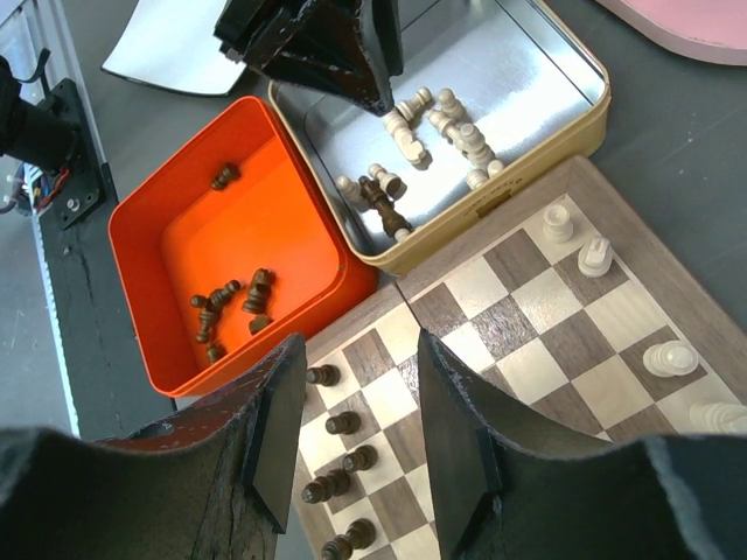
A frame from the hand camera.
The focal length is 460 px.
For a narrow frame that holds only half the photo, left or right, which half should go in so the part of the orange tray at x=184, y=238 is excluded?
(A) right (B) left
(A)
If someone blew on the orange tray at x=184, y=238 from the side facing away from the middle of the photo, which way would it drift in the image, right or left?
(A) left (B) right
(B)
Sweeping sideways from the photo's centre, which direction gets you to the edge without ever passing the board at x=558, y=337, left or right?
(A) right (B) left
(B)
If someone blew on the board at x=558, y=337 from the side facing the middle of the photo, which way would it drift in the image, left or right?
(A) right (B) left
(A)
